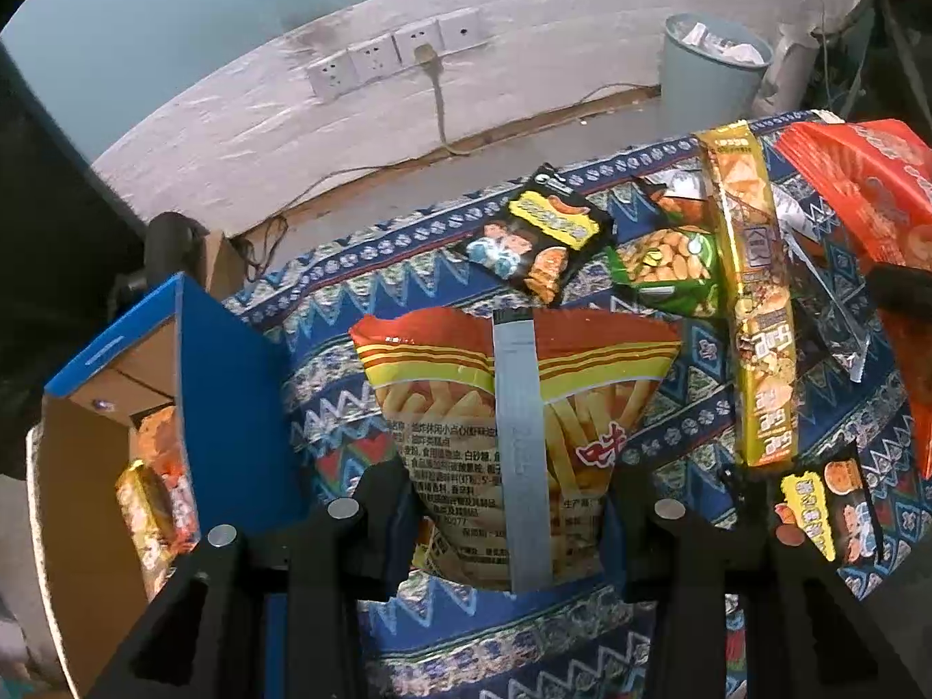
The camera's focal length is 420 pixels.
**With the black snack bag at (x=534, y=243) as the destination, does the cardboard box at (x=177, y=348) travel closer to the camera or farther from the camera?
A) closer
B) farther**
B

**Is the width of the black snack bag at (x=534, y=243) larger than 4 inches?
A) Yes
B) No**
B

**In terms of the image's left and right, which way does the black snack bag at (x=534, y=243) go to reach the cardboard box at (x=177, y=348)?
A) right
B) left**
B

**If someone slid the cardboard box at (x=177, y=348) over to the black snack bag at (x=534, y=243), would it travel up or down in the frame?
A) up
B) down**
A

